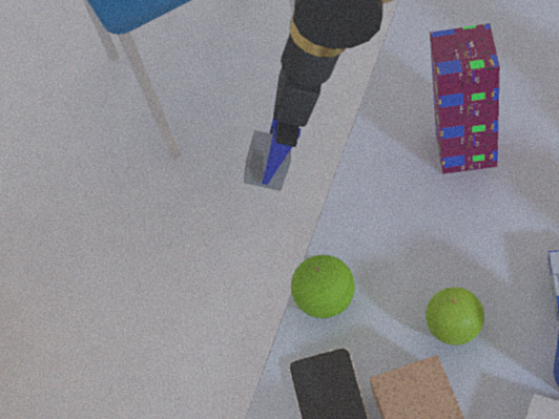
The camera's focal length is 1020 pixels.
quick q: point (516, 211) farther from cam than point (248, 394)?
a: No
b: Yes
Answer:
a
Compute the depth of the block located at (260, 163) in camera coordinates.
a: 1.19 m
b: 0.85 m
Answer:
a
How much distance separates the camera from point (489, 75)?
a: 1.79 m
b: 0.75 m
c: 1.16 m
d: 0.49 m
Answer:
c
depth of point (483, 154)
a: 0.70 m
b: 1.29 m
c: 2.37 m
Answer:
b
dist the block located at (260, 163) to point (471, 168)?
a: 0.52 m
b: 0.29 m
Answer:
b
What depth would a depth sensor at the camera report for point (43, 359)?
a: 0.77 m
b: 1.30 m
c: 2.20 m
d: 3.72 m
Answer:
c
camera to point (471, 168) distance pls
a: 2.42 m
b: 4.46 m
c: 1.31 m
Answer:
c
